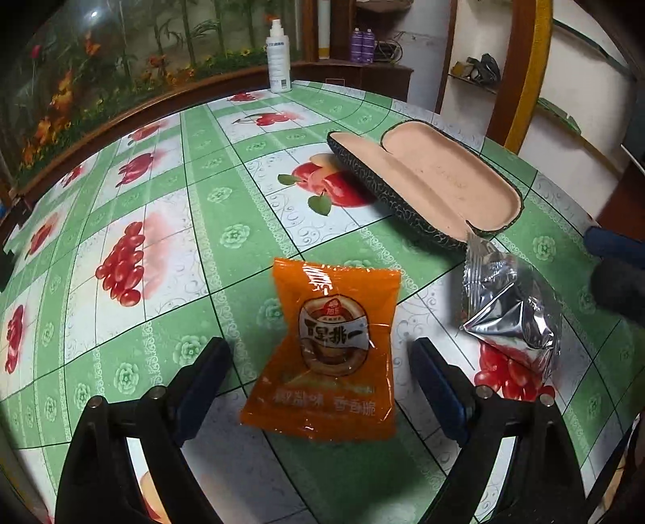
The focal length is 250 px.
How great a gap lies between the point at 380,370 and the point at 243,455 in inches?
2.92

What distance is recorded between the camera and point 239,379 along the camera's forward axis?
0.108 metres

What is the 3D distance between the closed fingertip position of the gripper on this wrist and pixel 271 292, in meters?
0.036

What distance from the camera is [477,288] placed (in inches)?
4.16

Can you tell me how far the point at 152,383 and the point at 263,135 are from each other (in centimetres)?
28.0

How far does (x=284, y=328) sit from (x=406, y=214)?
9.4 centimetres

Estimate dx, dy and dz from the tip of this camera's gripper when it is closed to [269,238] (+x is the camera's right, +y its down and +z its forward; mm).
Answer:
(-34, -57, 31)

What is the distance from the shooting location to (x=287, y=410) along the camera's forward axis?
8.9 cm

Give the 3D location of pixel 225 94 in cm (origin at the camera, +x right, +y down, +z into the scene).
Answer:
(-44.1, -81.7, 86.8)

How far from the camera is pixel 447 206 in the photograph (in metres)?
0.167

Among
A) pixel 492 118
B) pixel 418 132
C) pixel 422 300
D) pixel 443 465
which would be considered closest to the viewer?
pixel 443 465

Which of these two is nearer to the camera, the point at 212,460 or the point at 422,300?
the point at 212,460

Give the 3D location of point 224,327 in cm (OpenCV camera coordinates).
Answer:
(-5.2, 3.0, 12.4)

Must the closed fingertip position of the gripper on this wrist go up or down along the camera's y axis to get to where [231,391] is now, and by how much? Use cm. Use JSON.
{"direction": "down", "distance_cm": 2.3}

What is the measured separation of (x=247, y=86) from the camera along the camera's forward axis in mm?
893

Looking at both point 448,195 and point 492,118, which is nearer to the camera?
point 448,195

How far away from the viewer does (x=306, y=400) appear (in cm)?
9.1

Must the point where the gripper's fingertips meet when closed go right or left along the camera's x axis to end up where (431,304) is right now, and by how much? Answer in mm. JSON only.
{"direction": "right", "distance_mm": 64}

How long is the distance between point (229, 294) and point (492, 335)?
0.147 meters

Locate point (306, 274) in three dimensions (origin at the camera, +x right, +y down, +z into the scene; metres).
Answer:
(-0.007, 0.002, 0.121)

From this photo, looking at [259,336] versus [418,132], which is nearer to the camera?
[259,336]

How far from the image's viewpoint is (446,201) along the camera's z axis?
0.171 metres

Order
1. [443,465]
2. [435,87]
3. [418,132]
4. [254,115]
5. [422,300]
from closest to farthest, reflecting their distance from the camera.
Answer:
[443,465] → [422,300] → [418,132] → [254,115] → [435,87]

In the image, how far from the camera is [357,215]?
0.174m

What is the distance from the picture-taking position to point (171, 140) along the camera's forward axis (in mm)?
290

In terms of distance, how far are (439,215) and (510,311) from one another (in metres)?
0.095
